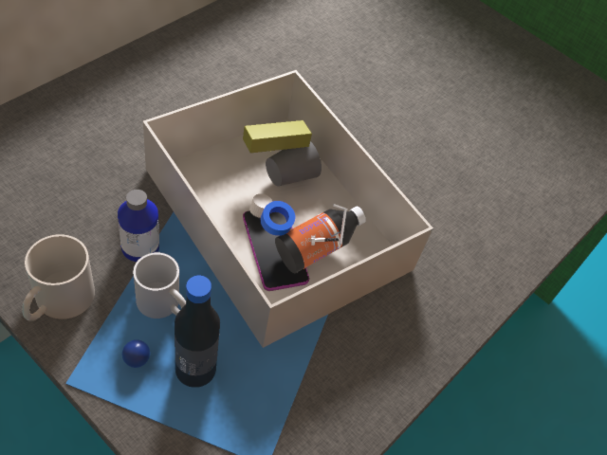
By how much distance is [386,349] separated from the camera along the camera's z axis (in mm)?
1127

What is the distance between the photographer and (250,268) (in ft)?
3.855

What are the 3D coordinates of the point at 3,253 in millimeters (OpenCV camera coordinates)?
(-474, 41, 1136)

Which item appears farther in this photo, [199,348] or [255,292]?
[255,292]

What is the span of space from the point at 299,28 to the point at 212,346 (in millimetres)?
853

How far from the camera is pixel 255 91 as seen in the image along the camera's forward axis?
1276 mm

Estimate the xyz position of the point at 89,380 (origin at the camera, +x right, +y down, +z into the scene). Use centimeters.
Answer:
(-30.6, 21.9, 102.9)

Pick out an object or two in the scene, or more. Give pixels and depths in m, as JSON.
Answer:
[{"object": "bottle", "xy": [320, 227], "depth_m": 1.142}, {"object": "block", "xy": [276, 136], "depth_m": 1.210}]

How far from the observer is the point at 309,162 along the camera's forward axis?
124.9 cm

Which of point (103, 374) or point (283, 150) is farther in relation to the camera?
point (283, 150)

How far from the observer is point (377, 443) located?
3.393 feet

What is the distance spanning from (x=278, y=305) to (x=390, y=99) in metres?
0.631

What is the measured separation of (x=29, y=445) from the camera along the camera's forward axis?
1.674m

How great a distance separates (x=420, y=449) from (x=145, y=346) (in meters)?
0.999

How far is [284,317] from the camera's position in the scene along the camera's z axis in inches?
41.45

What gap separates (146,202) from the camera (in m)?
1.078

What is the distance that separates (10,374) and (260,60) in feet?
3.242

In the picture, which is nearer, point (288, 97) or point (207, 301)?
point (207, 301)
